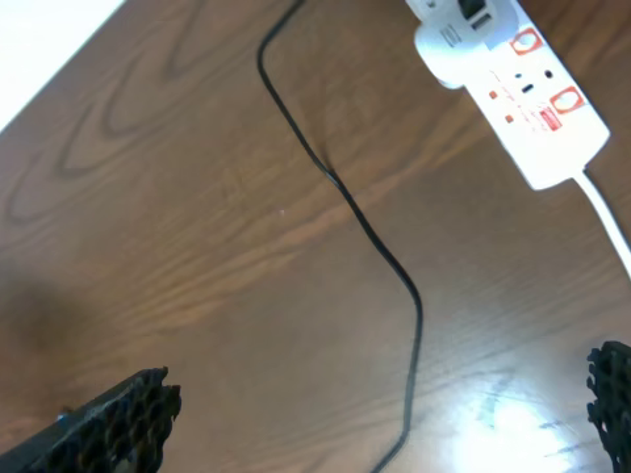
Prompt: Which way, and how far, should the hand shift sideways to be centered on the white adapter located at (487, 53)? Reply in plain English.
Response: The left/right displacement of the white adapter located at (487, 53) relative to the tool tip is 8.4 cm right.

Prompt: Along the line the hand is pointing, how far ahead of the fingertips does the white adapter located at (487, 53) lie? Reply in plain English.
Response: Ignoring sideways offset, the white adapter located at (487, 53) is ahead of the fingertips along the approach axis by 25.1 cm.

